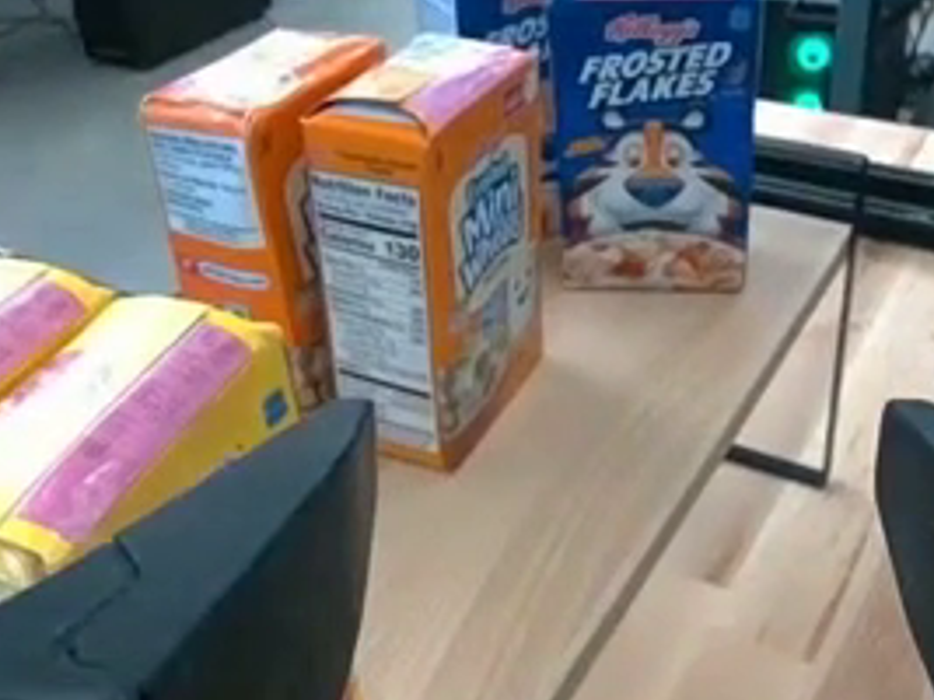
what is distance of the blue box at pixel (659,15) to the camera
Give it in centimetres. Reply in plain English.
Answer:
Roughly 39.5 cm.
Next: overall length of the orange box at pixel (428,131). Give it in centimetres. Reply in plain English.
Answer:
Around 13.3 cm long.
